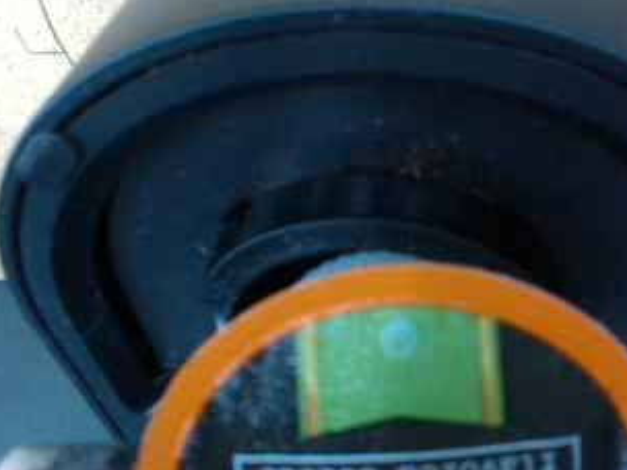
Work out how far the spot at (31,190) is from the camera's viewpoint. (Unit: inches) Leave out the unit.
3.4

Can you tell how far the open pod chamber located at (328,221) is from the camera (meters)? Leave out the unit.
0.084

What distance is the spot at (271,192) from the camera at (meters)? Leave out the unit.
0.092

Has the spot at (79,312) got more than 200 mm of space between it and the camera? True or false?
False

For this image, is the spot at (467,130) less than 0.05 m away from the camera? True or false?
False

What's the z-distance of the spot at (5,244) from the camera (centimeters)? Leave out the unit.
9.6

